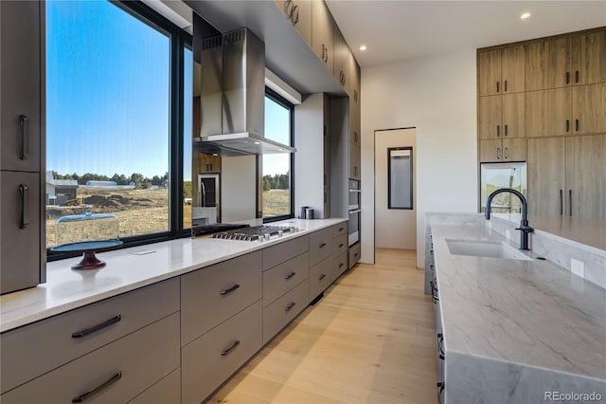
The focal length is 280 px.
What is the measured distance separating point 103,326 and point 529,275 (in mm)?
1654

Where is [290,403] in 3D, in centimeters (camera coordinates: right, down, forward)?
(-7, 114, 156)

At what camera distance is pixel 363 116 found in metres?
4.68

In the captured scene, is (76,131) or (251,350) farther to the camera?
(251,350)

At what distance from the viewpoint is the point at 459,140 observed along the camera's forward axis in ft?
13.5

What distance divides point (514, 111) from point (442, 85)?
1.02m

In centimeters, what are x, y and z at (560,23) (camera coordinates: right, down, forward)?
(315, -219, 339)

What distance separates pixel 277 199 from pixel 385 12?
100 inches

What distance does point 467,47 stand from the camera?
3984 millimetres

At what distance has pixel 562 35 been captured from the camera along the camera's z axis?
363 centimetres

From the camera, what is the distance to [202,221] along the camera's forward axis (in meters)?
2.23

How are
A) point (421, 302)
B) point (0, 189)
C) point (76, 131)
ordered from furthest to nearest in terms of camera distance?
point (421, 302)
point (76, 131)
point (0, 189)

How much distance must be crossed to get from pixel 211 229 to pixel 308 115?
2291mm

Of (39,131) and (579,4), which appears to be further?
(579,4)

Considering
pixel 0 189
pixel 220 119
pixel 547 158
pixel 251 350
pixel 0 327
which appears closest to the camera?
pixel 0 327

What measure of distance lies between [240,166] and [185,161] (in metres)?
0.58

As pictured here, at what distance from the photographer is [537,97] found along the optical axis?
3762 millimetres

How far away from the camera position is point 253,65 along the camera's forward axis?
7.81 feet

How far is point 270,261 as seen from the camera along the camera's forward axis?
2.05m

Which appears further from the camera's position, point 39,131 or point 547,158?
point 547,158

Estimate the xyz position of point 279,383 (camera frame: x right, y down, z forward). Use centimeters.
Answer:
(-14, 113, 172)

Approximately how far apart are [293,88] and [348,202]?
176cm

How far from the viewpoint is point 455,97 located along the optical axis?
4121 mm
